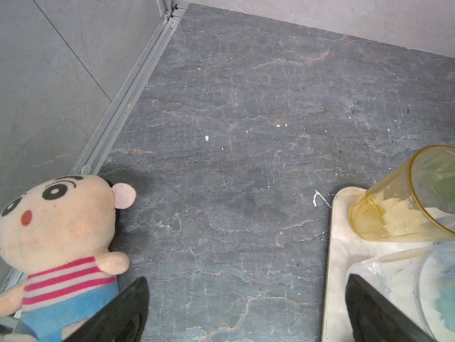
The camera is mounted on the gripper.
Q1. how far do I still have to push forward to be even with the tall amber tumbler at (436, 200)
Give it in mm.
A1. Close to 131 mm.

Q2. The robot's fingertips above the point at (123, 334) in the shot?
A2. Yes.

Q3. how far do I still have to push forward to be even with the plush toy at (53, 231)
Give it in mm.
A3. Close to 99 mm.

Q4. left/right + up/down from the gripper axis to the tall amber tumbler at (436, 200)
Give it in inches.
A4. You'd move 8.4 in to the right and 1.5 in down.

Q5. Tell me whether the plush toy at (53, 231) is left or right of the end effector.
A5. Left.

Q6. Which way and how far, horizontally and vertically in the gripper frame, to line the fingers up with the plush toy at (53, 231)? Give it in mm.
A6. Aligning the claw with the plush toy at (53, 231) in the gripper frame takes 199 mm to the left and 54 mm down.

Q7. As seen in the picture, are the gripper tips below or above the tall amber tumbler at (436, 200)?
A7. The gripper tips appear below the tall amber tumbler at (436, 200) in the picture.

